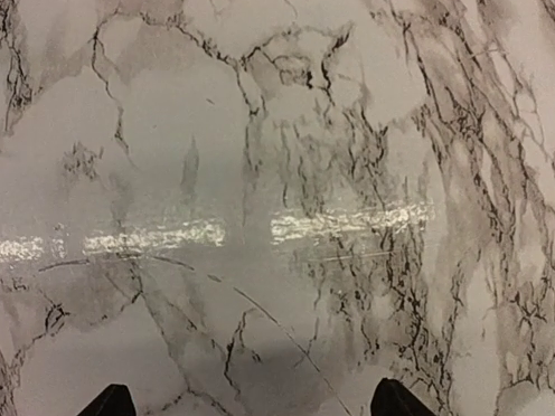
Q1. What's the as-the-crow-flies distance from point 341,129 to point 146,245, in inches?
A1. 3.2 in

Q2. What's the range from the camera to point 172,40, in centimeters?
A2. 13.3 cm

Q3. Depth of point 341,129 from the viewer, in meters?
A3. 0.137 m

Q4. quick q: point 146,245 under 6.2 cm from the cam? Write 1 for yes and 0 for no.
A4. 0

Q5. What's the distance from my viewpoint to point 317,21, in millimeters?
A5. 138 mm

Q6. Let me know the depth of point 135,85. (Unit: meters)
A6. 0.132 m

